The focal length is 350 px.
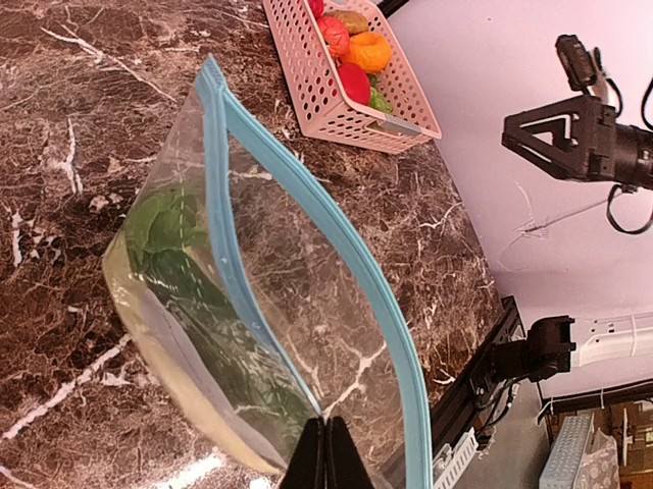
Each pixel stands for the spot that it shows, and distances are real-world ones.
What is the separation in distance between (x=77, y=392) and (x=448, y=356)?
0.441 metres

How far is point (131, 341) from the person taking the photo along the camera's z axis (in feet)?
0.708

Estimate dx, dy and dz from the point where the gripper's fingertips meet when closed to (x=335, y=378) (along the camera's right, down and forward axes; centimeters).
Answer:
(1.4, 7.3, 22.7)

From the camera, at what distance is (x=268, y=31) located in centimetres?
43.3

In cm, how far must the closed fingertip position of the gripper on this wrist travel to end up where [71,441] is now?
19.4

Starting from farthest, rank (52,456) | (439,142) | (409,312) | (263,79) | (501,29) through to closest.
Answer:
(439,142)
(501,29)
(409,312)
(263,79)
(52,456)

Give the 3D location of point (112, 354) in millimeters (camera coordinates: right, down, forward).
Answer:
(-141, 75, 205)

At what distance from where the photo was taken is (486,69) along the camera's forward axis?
0.604 metres

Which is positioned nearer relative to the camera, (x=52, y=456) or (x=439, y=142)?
(x=52, y=456)

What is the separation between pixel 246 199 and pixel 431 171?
390mm

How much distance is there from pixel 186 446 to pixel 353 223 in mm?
294

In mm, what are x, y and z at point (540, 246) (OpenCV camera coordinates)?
(456, 1, 619)

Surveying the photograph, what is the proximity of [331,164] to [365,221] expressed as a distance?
81mm

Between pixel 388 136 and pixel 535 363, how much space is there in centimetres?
39.6

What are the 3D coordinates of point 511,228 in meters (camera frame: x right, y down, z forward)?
(0.406, -0.035, 0.656)

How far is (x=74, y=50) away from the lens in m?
0.240

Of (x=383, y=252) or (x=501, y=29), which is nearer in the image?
(x=383, y=252)

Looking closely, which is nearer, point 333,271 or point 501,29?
point 333,271

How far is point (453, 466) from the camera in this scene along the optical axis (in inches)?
15.14

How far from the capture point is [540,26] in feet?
1.632

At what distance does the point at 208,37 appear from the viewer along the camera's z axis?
1.163 feet

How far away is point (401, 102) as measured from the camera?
509mm

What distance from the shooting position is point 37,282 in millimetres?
184

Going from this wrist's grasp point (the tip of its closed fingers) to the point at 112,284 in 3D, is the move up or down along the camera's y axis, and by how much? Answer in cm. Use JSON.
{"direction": "up", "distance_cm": 2.7}

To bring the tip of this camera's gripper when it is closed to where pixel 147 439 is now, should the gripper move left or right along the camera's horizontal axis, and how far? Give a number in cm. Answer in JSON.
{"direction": "left", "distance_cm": 12.1}

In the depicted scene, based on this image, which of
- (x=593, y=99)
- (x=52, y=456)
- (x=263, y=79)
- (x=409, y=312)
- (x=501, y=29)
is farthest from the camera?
(x=501, y=29)

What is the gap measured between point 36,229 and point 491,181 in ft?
2.444
